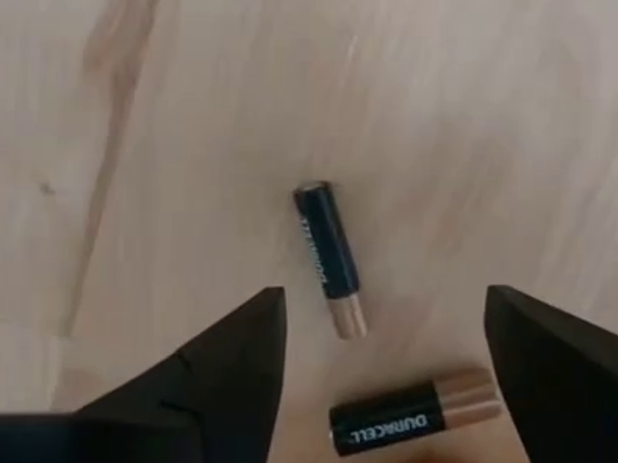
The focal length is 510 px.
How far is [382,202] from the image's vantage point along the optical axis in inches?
5.31

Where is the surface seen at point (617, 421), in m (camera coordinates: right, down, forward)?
(0.039, 0.024, 0.062)

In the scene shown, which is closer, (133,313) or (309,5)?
(309,5)

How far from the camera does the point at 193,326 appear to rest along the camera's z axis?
146 millimetres

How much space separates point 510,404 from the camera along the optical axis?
92mm

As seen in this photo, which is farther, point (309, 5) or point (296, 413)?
point (296, 413)

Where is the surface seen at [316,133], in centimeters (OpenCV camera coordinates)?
(0.2, -2.5, 13.0)

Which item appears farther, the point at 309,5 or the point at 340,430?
the point at 340,430

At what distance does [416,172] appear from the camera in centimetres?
13.2

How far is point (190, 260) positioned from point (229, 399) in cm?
7.6

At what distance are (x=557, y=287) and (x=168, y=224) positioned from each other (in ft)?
0.362

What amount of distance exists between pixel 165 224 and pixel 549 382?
101 millimetres

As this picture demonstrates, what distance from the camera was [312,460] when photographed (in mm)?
158

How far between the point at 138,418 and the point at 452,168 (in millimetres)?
101

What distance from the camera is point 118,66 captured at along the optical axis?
0.416 feet

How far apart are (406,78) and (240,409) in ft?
0.293

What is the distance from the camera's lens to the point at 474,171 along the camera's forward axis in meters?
0.132

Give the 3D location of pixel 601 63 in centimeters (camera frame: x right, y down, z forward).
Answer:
(7.5, -4.3, 12.3)

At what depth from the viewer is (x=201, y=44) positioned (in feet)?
0.409

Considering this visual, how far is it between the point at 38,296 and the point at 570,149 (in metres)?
0.151

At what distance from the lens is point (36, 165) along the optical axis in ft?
0.441
